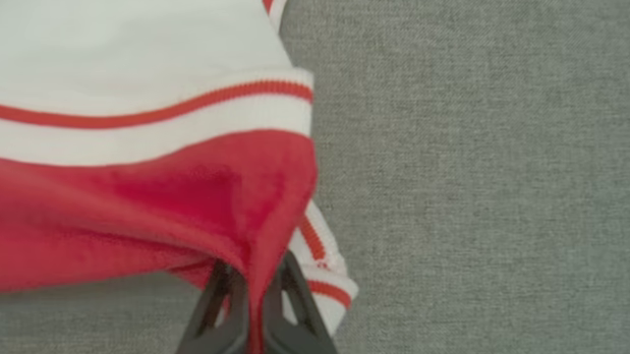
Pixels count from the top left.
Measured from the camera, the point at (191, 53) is 15 cm away.
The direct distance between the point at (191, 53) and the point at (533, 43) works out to 12 cm.
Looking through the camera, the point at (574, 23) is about 20 cm away.
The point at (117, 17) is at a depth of 15 cm.
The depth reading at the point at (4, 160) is 13 cm.
